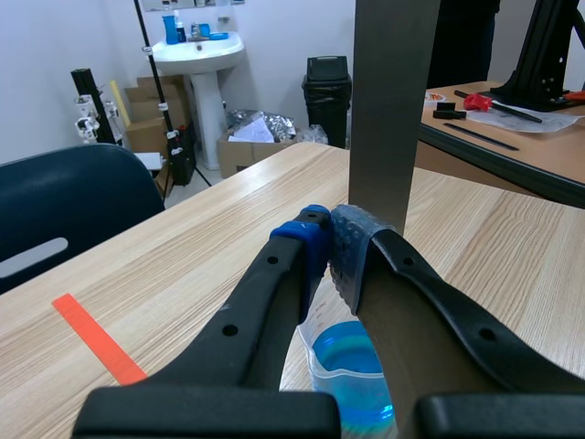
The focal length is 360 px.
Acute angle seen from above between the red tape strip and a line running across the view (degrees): 40 deg
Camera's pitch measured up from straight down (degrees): 56 deg
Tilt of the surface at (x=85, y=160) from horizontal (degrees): 57 deg
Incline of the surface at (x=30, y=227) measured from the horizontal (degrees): 78 deg
